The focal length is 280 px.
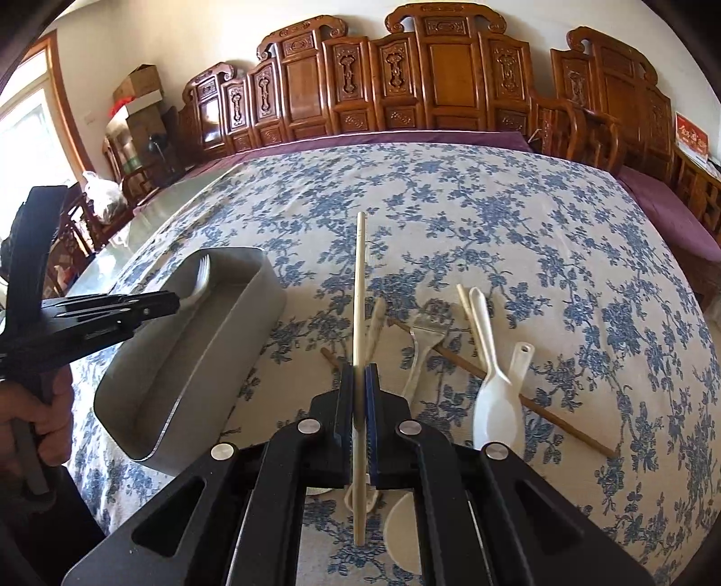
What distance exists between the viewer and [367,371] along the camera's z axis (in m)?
0.115

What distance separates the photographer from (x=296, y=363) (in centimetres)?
21.5

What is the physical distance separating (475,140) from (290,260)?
89.0 centimetres

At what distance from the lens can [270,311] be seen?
0.236 meters

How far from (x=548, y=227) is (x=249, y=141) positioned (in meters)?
1.589

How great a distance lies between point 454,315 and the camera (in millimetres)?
220

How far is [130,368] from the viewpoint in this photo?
196mm

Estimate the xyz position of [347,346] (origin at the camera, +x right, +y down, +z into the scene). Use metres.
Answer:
(-0.009, 0.033, 0.218)

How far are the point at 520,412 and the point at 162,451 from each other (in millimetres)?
221

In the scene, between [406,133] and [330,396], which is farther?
[406,133]

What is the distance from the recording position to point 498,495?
0.163 ft

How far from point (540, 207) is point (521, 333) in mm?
227

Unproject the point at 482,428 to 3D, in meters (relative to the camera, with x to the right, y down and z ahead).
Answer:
(0.070, 0.069, 0.134)

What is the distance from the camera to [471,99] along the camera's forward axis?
0.848 m

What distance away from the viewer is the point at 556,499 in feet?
0.138

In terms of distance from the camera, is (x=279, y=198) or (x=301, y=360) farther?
(x=279, y=198)

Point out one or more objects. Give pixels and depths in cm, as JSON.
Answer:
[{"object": "brown wooden chopstick", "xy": [554, 419], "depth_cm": 14.4}, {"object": "metal fork", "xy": [428, 336], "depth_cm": 21.1}, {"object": "tabletop", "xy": [518, 203], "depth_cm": 31.8}, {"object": "white plastic spoon", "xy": [494, 401], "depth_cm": 14.1}]

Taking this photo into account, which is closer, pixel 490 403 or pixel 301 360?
pixel 490 403
